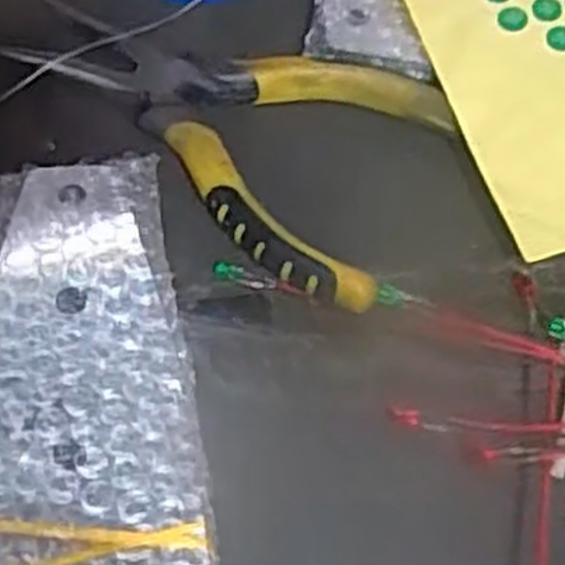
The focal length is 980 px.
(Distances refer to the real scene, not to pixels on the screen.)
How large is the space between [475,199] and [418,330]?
5.3 cm

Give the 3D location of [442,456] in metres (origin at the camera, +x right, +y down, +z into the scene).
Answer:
(0.044, 0.048, 0.283)

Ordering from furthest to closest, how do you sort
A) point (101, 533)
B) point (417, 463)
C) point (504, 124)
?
1. point (504, 124)
2. point (417, 463)
3. point (101, 533)

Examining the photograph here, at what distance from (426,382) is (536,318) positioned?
0.044m

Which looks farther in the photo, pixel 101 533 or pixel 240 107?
pixel 240 107

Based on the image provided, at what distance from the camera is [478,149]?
32.8cm

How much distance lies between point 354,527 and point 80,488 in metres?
0.077

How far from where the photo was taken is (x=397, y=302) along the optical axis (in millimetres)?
304

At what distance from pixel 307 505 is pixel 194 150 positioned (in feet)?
0.379

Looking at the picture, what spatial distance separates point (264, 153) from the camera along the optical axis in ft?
1.098

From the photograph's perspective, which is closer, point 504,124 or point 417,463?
point 417,463

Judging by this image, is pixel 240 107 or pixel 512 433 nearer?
pixel 512 433

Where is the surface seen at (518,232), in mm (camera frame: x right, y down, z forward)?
(73, -16, 315)

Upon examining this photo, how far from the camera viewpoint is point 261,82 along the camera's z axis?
33.0 cm

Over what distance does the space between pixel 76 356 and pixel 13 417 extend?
0.024m

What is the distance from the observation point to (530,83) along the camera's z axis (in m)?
0.333

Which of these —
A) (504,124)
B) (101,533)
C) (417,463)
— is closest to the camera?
(101,533)

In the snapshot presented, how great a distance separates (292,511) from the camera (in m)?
0.272

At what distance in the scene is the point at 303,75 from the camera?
33.3 cm

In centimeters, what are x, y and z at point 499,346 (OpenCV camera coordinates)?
(6.5, 1.9, 30.4)

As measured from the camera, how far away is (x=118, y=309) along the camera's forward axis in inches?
10.72

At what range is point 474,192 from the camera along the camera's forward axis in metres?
0.327
